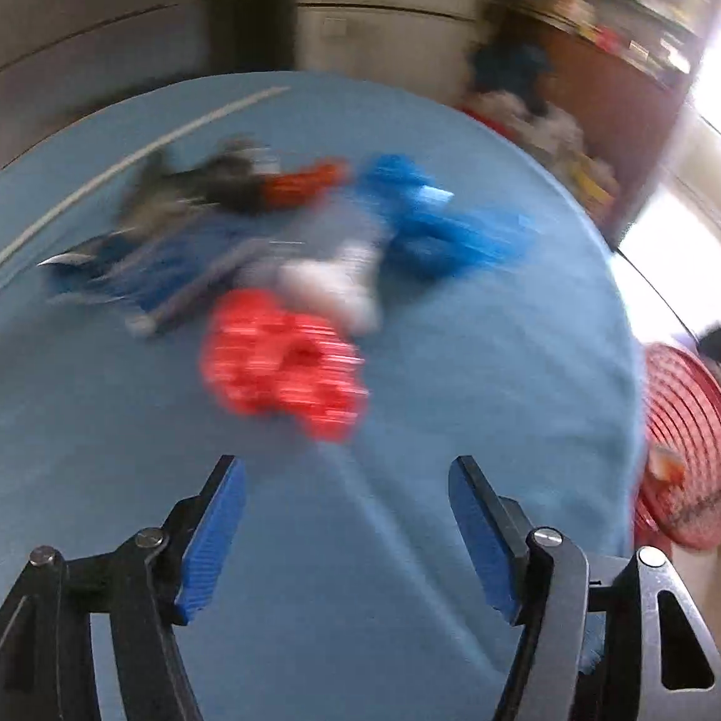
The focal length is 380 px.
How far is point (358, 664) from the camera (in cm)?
13.8
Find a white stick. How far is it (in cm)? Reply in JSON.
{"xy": [80, 194], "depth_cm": 30.0}
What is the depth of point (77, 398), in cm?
19.3
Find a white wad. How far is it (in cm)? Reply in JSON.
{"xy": [327, 288], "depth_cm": 19.7}
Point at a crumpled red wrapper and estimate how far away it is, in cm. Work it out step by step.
Location: (283, 373)
Edge pixels: (270, 413), (302, 314)
Apparent span = √((302 - 270)² + (413 - 314)²) = 104 px
True span ≈ 4.9 cm
Distance from the camera = focal length × true span / apparent span = 380 × 4.9 / 104 = 17.9 cm
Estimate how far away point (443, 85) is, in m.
0.862
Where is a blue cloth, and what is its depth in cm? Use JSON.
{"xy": [95, 435], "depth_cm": 18.3}
